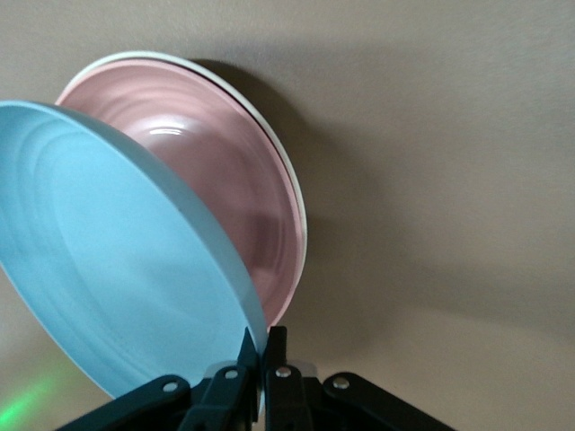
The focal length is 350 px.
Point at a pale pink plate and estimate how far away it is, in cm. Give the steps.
Location: (225, 171)
Opposite edges: (108, 56), (304, 262)
Span in the image = √((304 − 108)² + (262 − 56)²) = 284 px
True span ≈ 15.8 cm
Depth = focal length × true span ÷ span in the image = 350 × 15.8 ÷ 284 = 19.5 cm
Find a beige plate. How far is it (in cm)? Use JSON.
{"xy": [300, 211], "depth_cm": 19.4}
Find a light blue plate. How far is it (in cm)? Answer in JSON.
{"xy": [117, 251], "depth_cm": 18.2}
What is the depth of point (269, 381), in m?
0.112
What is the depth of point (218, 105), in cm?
19.1
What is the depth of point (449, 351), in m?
0.224
